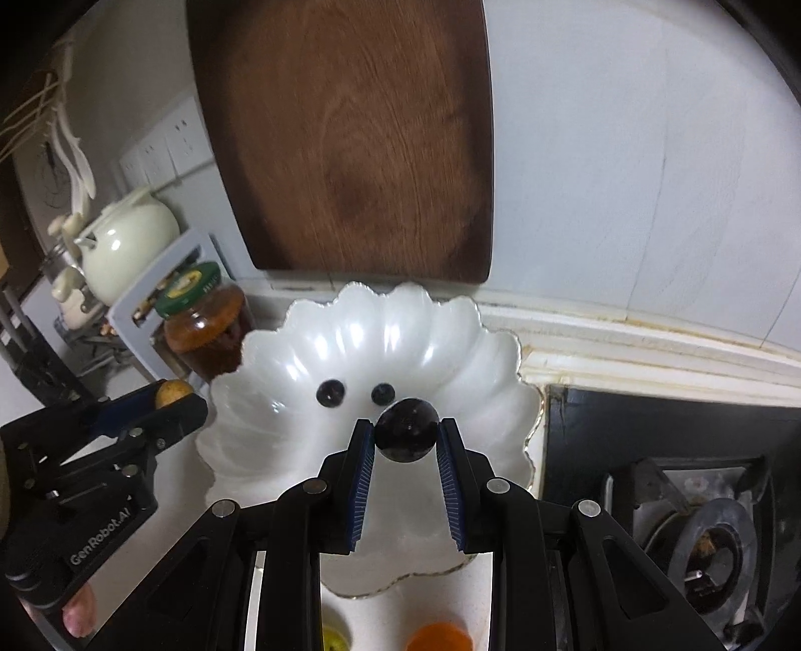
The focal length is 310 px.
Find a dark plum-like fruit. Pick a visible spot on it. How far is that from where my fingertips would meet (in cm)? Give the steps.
Where the fingertips would meet: at (407, 429), depth ≈ 12.9 cm
Dark plum-like fruit: at (406, 429), depth ≈ 11.6 cm
Ahead = object depth - fingertip depth = 11.6 - 12.9 = -1.3 cm
Right of the fingertips ≈ -0.1 cm
Down from the fingertips ≈ -0.3 cm
Distance = √(ahead² + right² + down²) = √((-1.3)² + (-0.1)² + (-0.3)²) = 1.3 cm
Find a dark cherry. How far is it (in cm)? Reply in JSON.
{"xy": [331, 392], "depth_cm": 28.3}
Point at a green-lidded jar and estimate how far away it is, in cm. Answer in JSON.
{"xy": [206, 326], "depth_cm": 25.3}
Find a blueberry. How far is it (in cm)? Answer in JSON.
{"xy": [383, 394], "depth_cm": 28.5}
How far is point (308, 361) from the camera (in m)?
0.317
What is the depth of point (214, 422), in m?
0.233
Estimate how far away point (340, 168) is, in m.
0.217
